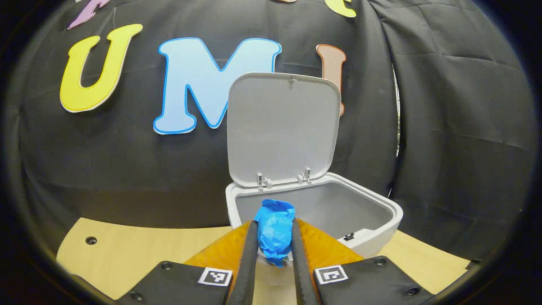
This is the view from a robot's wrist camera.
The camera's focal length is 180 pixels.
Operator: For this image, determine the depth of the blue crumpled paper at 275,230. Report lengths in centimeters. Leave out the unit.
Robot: 13
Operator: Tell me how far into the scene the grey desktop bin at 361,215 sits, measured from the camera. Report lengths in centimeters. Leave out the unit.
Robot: 26
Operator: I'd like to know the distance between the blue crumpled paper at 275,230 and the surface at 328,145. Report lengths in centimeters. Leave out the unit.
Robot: 24
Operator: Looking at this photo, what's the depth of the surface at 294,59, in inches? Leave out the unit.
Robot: 21
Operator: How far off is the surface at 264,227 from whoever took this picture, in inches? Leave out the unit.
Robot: 5
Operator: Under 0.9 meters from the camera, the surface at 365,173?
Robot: Yep.
